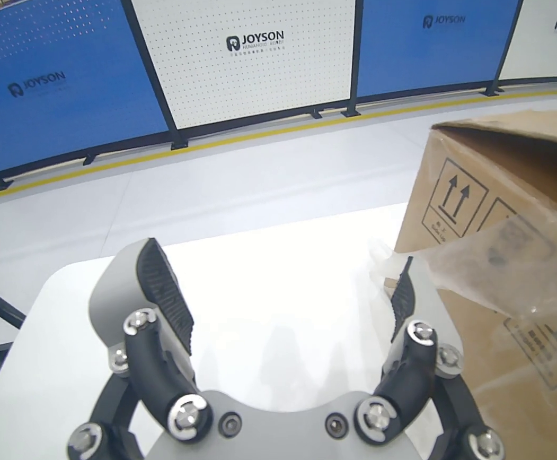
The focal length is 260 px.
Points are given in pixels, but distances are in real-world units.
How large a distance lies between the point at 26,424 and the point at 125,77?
2.064 m

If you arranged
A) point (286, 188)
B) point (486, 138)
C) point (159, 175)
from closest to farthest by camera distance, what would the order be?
point (486, 138)
point (286, 188)
point (159, 175)

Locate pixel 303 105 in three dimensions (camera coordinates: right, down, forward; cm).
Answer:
(21.0, -102.2, 212.5)

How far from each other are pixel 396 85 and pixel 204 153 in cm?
169.1

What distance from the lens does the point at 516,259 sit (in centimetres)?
10.3

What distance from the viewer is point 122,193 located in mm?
1611

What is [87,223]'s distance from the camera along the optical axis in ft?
4.623

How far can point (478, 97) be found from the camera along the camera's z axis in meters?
2.255

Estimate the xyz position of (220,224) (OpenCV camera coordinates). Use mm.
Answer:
(-288, -26, 1270)

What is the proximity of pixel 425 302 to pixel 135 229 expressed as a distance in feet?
4.819

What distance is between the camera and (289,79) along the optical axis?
1.976 metres

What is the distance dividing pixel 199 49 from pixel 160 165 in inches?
32.36

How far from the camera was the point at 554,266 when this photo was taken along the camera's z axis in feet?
0.284

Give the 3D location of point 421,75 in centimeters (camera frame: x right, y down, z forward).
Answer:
(120.5, -130.7, 212.6)

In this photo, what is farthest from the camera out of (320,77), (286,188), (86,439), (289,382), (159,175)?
(320,77)

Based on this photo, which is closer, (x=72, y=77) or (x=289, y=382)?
(x=289, y=382)

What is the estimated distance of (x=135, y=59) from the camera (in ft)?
5.408

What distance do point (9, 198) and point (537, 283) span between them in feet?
8.739

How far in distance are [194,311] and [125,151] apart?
7.360ft

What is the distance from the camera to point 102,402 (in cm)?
7.0

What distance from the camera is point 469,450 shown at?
59mm

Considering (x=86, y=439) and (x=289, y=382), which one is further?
(x=289, y=382)

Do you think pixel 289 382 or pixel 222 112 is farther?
pixel 222 112
